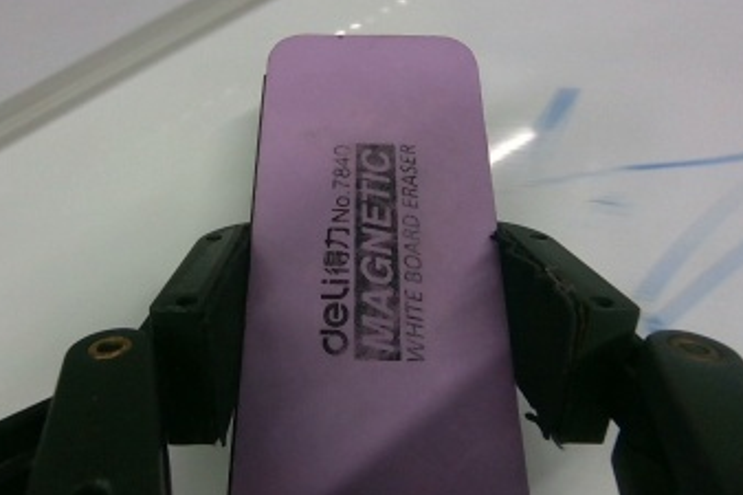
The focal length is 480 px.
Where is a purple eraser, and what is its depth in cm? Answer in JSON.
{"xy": [379, 421], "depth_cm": 7.6}
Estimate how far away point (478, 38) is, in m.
0.151
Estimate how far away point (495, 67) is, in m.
0.146
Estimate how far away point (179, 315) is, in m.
0.067
